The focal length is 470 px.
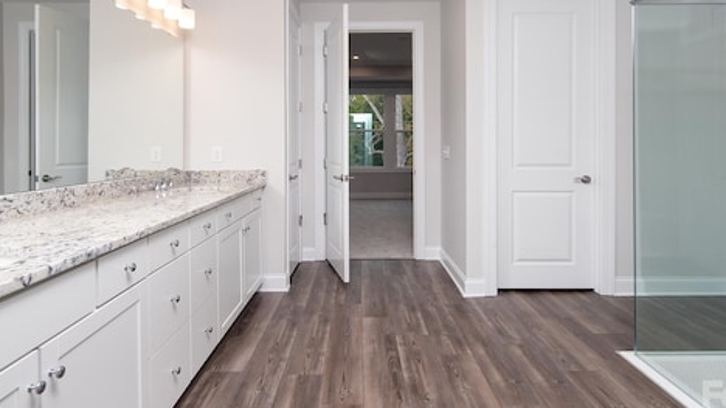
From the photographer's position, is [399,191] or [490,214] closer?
[490,214]

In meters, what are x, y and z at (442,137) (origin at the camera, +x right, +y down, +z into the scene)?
(0.76, -0.64, 4.48)

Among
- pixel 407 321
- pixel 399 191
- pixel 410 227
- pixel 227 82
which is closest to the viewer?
pixel 407 321

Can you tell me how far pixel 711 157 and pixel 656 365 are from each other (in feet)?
3.80

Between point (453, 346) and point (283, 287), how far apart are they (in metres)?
1.53

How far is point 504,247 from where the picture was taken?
358 centimetres

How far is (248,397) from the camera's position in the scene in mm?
2027

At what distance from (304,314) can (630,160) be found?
8.60ft

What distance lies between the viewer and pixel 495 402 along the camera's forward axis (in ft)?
6.51

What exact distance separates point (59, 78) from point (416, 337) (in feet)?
7.25

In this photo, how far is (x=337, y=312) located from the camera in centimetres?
315

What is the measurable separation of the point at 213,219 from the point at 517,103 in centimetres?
236

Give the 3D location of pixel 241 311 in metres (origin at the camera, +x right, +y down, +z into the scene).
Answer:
(-0.77, 0.67, 2.99)

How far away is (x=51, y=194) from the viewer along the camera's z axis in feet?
6.71

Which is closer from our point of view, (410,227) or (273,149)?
(273,149)

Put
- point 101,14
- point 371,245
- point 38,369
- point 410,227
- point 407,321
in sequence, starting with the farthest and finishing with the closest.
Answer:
1. point 410,227
2. point 371,245
3. point 407,321
4. point 101,14
5. point 38,369

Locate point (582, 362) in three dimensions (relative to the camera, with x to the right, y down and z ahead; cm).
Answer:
(110, 79, 237)

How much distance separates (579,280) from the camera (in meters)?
3.58

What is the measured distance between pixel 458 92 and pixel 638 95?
1414 mm

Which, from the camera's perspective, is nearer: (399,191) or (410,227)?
(410,227)

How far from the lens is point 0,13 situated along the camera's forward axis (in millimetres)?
1738

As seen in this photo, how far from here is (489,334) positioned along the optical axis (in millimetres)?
2751

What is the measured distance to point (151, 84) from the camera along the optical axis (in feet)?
9.93
